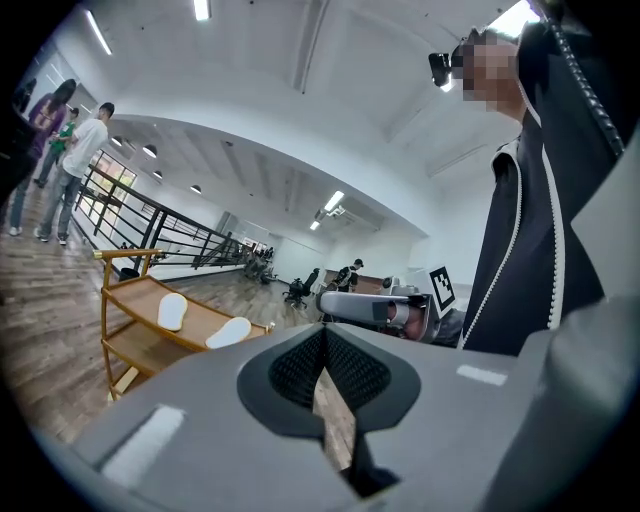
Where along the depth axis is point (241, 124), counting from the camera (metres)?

approx. 1.46 m

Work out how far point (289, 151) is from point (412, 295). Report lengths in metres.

approx. 1.92 m

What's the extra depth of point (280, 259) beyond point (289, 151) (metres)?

approx. 4.78 m

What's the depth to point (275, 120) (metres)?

approx. 1.58 m

